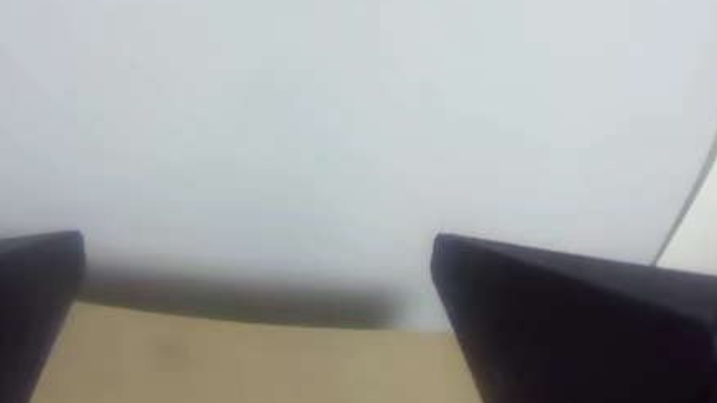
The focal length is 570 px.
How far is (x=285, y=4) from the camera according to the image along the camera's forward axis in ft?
1.422

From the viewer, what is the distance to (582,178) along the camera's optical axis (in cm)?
60.2

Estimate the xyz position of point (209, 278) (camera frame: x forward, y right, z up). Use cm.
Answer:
(61.2, -16.2, -8.9)

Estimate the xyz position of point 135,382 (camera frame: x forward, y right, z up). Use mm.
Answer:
(410, -169, -150)

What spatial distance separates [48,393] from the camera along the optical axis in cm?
37.5

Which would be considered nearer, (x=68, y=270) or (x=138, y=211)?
(x=68, y=270)

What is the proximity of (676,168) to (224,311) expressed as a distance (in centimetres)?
57.3

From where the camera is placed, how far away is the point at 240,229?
22.49 inches

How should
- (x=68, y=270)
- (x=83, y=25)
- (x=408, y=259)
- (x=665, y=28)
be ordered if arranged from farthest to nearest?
(x=408, y=259) > (x=665, y=28) > (x=83, y=25) > (x=68, y=270)

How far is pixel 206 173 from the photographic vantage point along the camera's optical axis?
52.4 cm

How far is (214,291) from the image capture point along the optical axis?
62.5 centimetres

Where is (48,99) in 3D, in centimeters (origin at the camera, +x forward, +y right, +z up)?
(44.9, -27.8, 8.6)

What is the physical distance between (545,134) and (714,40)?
233 millimetres

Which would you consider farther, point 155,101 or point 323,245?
point 323,245

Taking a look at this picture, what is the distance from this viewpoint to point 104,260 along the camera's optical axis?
577 millimetres

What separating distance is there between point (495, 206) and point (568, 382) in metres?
0.544

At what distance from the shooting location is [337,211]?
0.574 m

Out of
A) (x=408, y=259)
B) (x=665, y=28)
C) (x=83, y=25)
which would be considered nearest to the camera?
(x=83, y=25)

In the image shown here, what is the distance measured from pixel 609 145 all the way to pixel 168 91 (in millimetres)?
459

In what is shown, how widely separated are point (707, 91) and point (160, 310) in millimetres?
689

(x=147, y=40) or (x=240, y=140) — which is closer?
(x=147, y=40)

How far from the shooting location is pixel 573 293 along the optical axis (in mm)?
72

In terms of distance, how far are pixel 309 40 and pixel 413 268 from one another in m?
0.301
